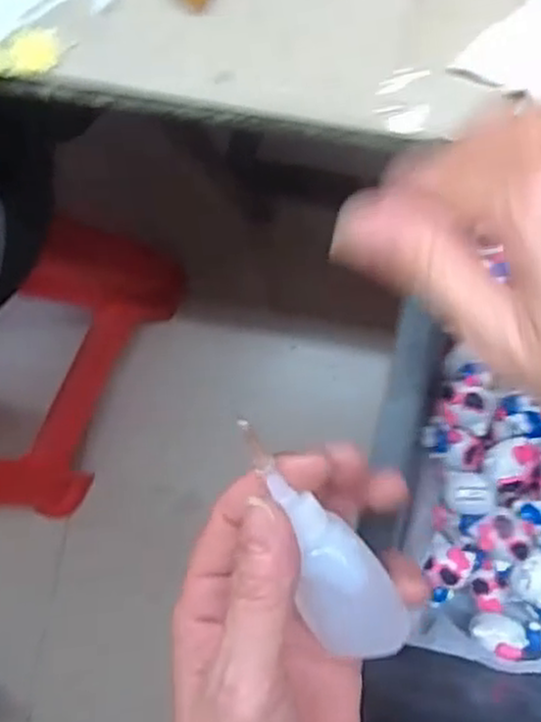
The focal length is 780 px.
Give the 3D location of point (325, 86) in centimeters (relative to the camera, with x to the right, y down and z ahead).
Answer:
(2.3, -11.4, 31.7)

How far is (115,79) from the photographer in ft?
1.10

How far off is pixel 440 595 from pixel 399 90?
9.69 inches

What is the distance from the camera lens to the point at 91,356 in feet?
3.19

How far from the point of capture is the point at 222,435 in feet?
3.83

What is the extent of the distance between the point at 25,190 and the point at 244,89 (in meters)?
0.33

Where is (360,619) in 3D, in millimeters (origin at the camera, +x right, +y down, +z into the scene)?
(30, 84, 257)

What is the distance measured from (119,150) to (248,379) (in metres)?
0.41

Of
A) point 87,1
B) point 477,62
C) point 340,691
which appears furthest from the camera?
point 87,1

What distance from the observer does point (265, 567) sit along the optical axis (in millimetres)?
232

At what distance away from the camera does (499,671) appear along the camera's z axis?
1.183 feet

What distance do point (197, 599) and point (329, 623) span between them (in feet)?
0.14

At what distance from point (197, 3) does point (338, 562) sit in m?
0.23

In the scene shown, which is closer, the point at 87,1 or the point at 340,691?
the point at 340,691

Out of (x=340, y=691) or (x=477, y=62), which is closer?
(x=340, y=691)

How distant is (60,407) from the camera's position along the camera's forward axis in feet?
3.14

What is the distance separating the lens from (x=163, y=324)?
107.9 centimetres

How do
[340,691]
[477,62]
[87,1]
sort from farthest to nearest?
[87,1]
[477,62]
[340,691]

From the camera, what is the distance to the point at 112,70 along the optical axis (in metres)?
0.33

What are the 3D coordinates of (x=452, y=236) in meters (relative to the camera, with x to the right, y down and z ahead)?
(0.048, -0.033, 0.200)

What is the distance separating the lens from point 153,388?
1.11 meters

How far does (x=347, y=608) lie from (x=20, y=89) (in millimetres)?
260
